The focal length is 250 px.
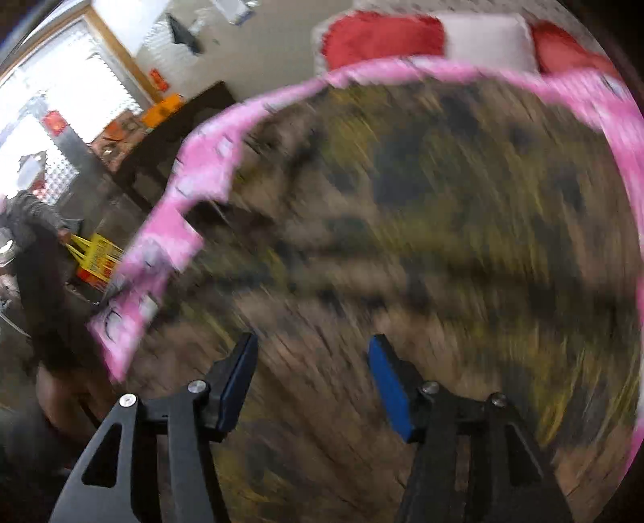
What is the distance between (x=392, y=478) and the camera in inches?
3.06

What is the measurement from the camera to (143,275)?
310mm

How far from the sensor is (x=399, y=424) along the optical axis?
0.07 m

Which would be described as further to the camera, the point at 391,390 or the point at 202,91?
the point at 202,91

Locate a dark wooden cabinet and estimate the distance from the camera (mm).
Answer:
(169, 132), 1242 mm

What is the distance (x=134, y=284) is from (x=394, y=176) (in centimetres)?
37.8

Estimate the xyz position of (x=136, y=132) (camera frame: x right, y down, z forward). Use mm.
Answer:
(-1463, -1161, 1404)

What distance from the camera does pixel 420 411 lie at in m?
0.06

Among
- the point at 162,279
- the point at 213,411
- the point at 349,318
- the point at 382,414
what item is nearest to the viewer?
the point at 213,411

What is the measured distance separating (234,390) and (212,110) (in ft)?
6.35

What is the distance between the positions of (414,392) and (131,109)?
257.6 centimetres

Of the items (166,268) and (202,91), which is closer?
(166,268)

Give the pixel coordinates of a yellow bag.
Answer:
[96,257]

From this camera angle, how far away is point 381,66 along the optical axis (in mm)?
248

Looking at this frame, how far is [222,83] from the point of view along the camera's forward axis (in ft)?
4.32

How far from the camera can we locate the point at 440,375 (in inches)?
3.73

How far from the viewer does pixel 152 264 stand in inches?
12.21

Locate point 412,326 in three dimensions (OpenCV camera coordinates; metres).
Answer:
(0.049, 0.026, 0.113)

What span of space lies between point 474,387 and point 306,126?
259 millimetres
